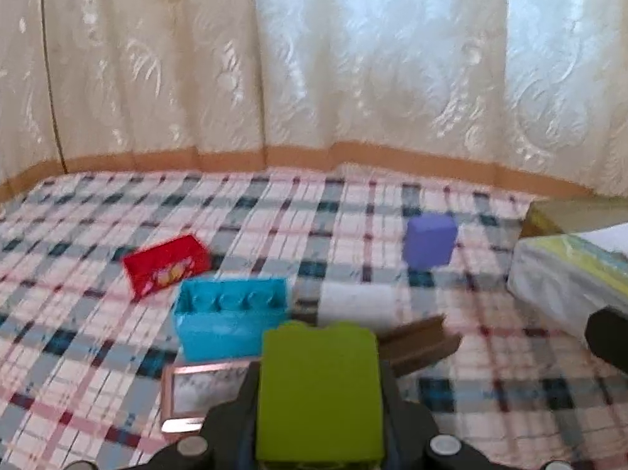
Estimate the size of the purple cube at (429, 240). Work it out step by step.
Actual span ≈ 4.5 cm
Opposite edges: (426, 270), (433, 213)
Apparent span = √((433 − 426)² + (270 − 213)²) = 57 px
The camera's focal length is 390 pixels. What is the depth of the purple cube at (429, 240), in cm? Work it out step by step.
Distance from the camera = focal length × actual span ÷ apparent span = 390 × 4.5 ÷ 57 = 30.8 cm
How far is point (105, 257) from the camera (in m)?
0.31
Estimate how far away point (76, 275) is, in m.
0.28
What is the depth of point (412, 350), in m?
0.22
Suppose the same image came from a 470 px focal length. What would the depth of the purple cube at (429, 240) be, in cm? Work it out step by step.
Distance from the camera = focal length × actual span ÷ apparent span = 470 × 4.5 ÷ 57 = 37.1 cm
